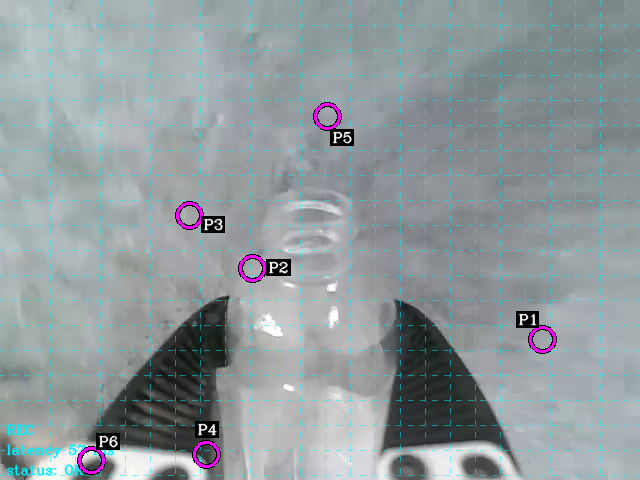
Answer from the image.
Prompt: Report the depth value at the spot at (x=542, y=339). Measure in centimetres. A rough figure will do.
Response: 17

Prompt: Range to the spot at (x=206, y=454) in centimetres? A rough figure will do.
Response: 8

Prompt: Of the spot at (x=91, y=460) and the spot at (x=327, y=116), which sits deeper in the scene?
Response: spot at (x=327, y=116)

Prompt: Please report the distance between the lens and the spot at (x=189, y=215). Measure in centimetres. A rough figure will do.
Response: 15

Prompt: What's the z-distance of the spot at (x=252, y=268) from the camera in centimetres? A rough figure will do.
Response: 15

